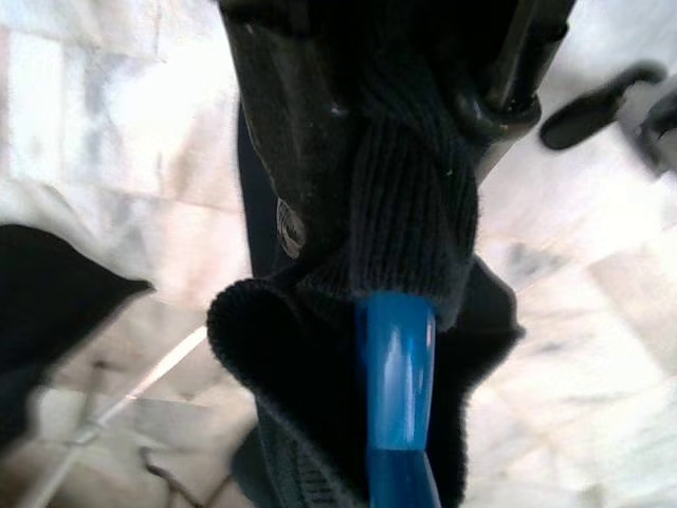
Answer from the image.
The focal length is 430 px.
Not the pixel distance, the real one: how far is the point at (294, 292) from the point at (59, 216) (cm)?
100.4 centimeters
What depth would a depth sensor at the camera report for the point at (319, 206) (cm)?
6.9 centimeters
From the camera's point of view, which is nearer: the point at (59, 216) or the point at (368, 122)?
the point at (368, 122)
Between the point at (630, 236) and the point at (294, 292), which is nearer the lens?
the point at (294, 292)
